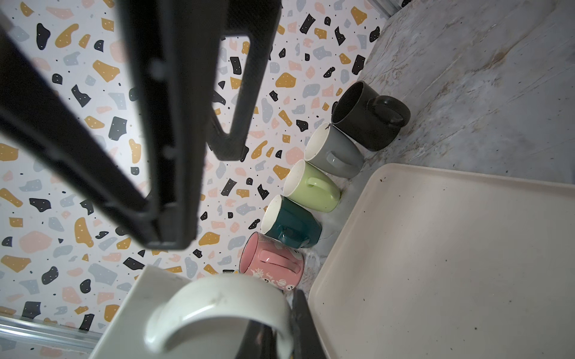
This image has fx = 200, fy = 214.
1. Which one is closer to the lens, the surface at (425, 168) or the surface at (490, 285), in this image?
The surface at (490, 285)
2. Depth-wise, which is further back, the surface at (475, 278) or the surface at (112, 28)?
The surface at (112, 28)
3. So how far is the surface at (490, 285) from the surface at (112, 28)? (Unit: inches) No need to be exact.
32 in
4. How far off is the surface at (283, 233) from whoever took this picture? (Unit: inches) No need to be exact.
14 in
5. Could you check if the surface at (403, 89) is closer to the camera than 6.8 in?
No
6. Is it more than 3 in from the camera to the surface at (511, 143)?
Yes
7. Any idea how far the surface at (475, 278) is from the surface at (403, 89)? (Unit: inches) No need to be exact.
13 in
